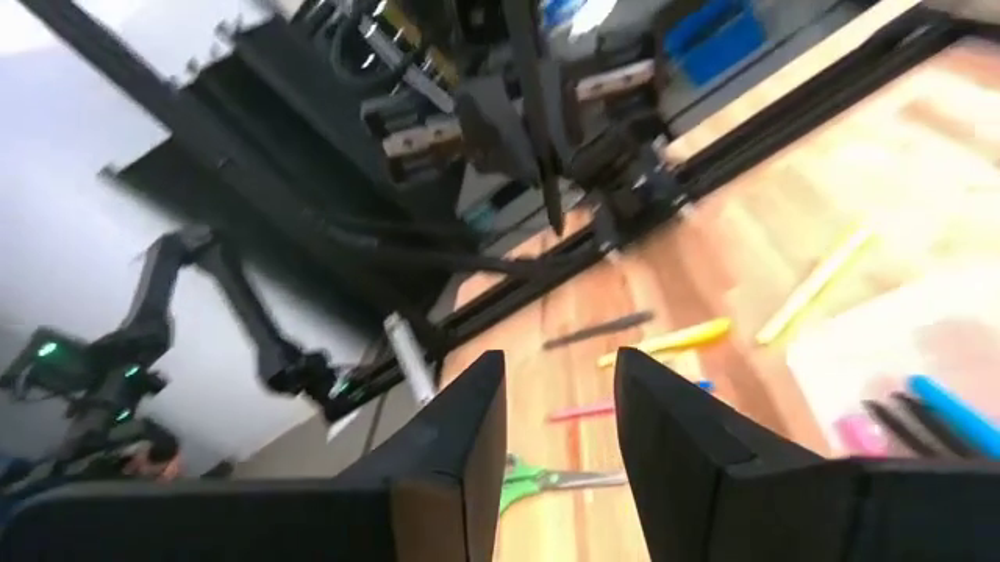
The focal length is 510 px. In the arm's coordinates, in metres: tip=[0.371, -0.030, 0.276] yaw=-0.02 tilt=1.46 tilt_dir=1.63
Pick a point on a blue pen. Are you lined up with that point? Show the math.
Blue pen: at (971, 423)
Going straight down, the gripper lands: below the picture
Offset right in the picture ≈ 0.110 m
Offset up in the picture ≈ 0.117 m
Picture right, in the arm's axes = (cos(yaw), sin(yaw)) = (cos(-0.02), sin(-0.02)) = (1.000, -0.020)
Picture up, in the arm's axes = (-sin(yaw), cos(yaw)) = (0.020, 1.000)
Move = offset right · picture right + offset up · picture up = 0.110 · (1.000, -0.020) + 0.117 · (0.020, 1.000) = (0.112, 0.115) m
New position = tip + move = (0.371, -0.030) + (0.112, 0.115) = (0.483, 0.085) m
Distance to move = √(0.112² + 0.115²) = 0.161 m
Lined up (within 0.02 m)? 0.161 ≥ 0.02, so no
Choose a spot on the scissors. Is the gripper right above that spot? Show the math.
Scissors: at (528, 481)
Going straight down, the gripper lands: below the picture
Offset right in the picture ≈ -0.195 m
Offset up in the picture ≈ 0.241 m
Picture right, in the arm's axes = (cos(yaw), sin(yaw)) = (cos(-0.02), sin(-0.02)) = (1.000, -0.020)
Picture up, in the arm's axes = (-sin(yaw), cos(yaw)) = (0.020, 1.000)
Move = offset right · picture right + offset up · picture up = -0.195 · (1.000, -0.020) + 0.241 · (0.020, 1.000) = (-0.190, 0.245) m
New position = tip + move = (0.371, -0.030) + (-0.190, 0.245) = (0.181, 0.215) m
Distance to move = √((-0.190)² + 0.245²) = 0.310 m
Lined up (within 0.02 m)? 0.310 ≥ 0.02, so no
